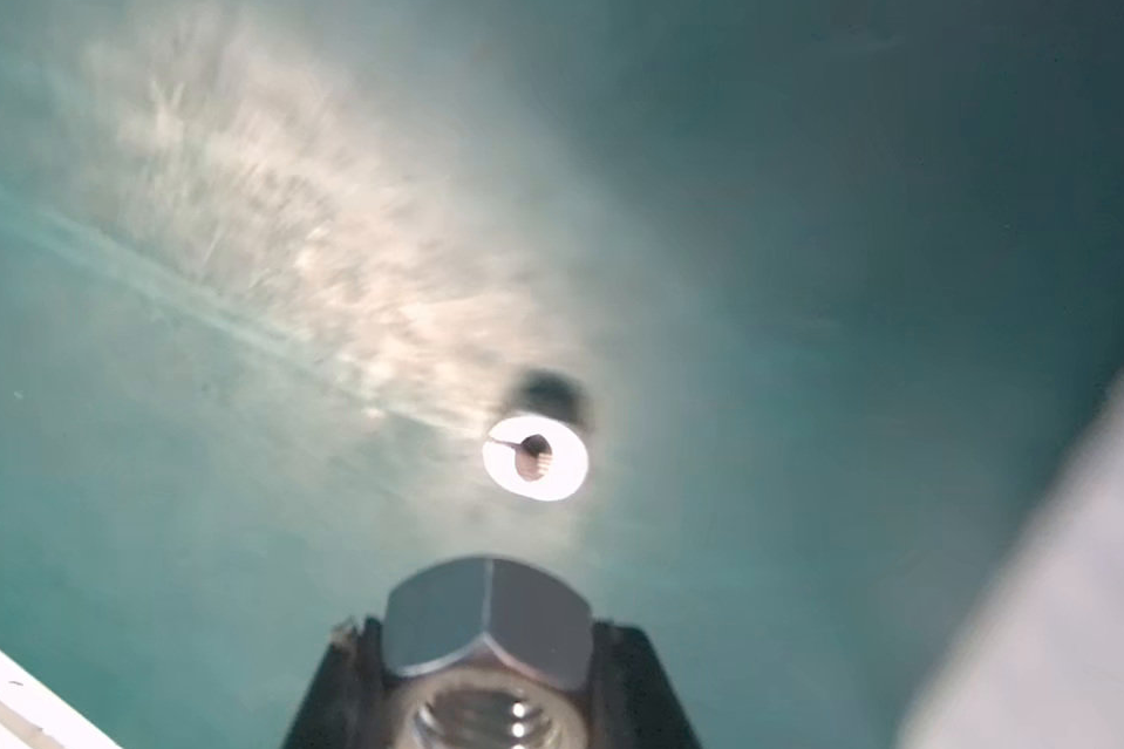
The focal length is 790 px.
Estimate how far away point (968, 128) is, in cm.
14.8
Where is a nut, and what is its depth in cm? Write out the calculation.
Position in the image: (490, 632)
Edges: (390, 675), (587, 675)
Size in pixels = 587 - 390 = 197 px
Actual size ≈ 2.2 cm
Depth = focal length × actual size / size in pixels = 790 × 2.2 / 197 = 8.8 cm
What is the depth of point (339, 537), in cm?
19.1
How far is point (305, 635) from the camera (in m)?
0.201
